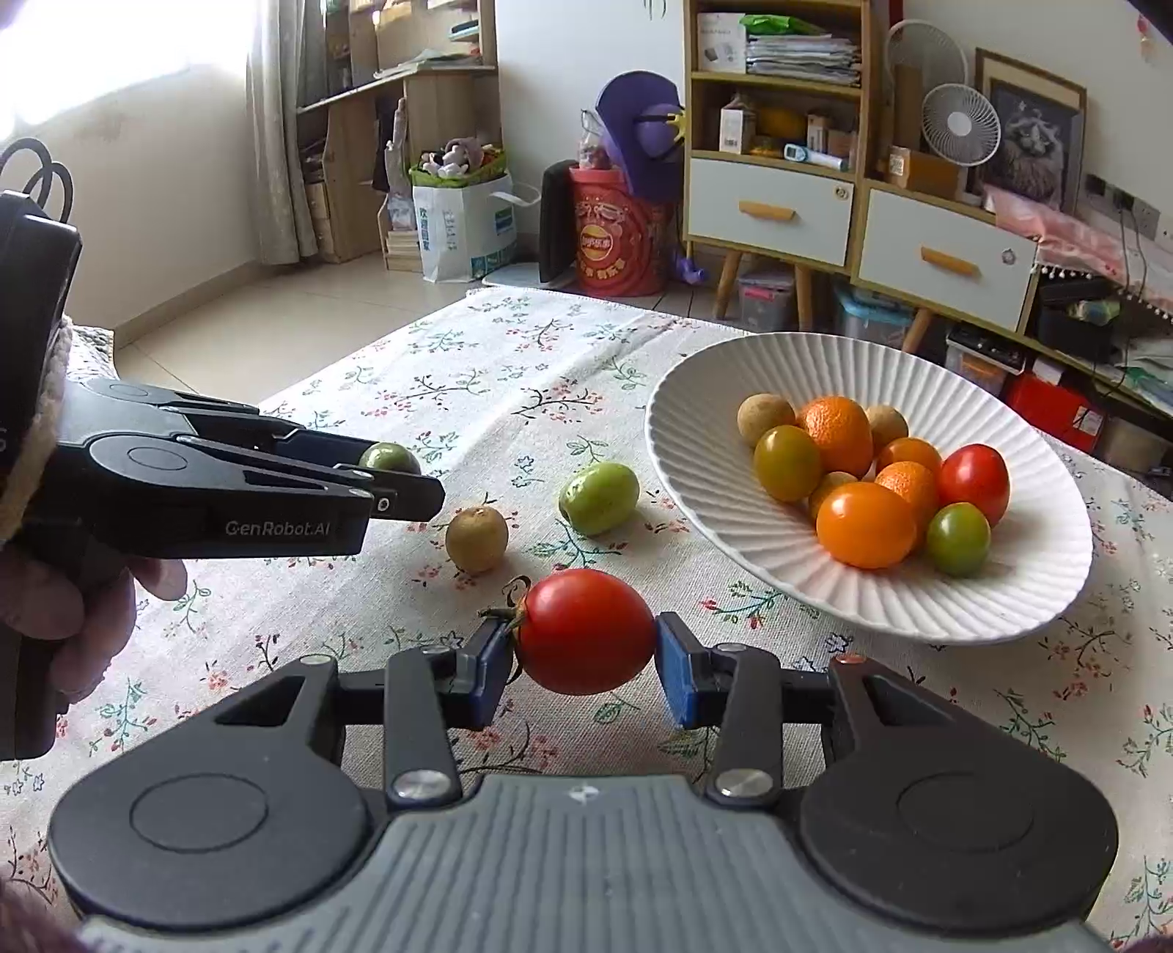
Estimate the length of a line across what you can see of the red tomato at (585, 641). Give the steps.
Physical size ~ 3.1 cm
Opposite edges: (585, 568), (585, 695)
Size in the image = 695 - 568 = 127 px
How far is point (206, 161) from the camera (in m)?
1.464
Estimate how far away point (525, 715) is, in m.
0.166
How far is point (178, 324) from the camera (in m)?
1.606
